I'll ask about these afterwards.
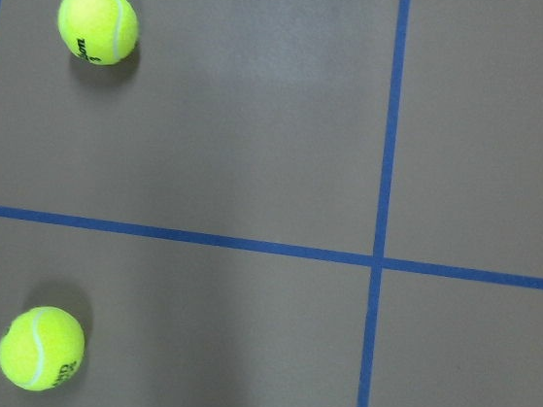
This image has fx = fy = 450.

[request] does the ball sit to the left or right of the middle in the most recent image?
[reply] Left.
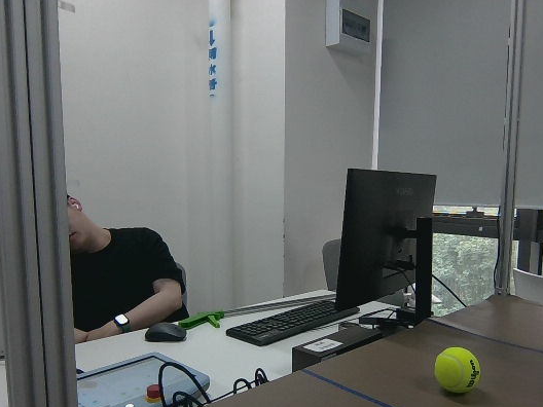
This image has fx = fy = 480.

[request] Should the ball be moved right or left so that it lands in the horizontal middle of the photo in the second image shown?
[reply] Left.
